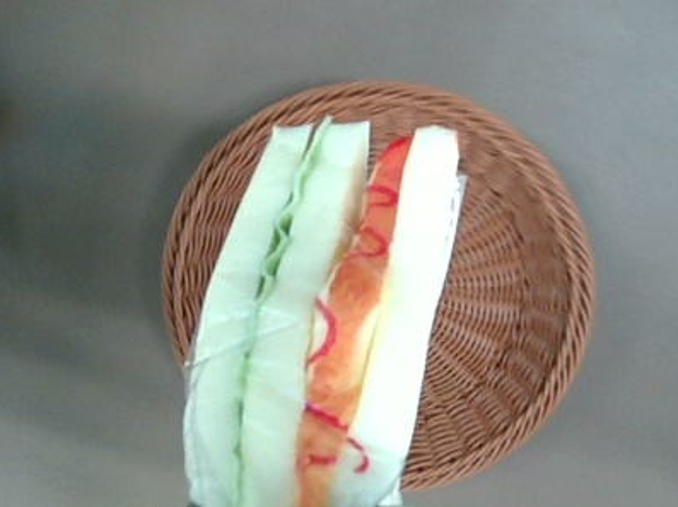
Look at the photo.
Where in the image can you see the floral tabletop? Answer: I can't spot any floral tabletop.
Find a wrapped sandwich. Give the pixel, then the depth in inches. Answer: (325, 332), 5.4 inches
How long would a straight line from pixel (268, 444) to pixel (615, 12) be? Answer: 16.4 inches.
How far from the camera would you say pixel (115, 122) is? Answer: 19.5 inches.
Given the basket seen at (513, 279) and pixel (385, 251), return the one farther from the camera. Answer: The basket seen at (513, 279).
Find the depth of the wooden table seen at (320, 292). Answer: I can't spot any wooden table.
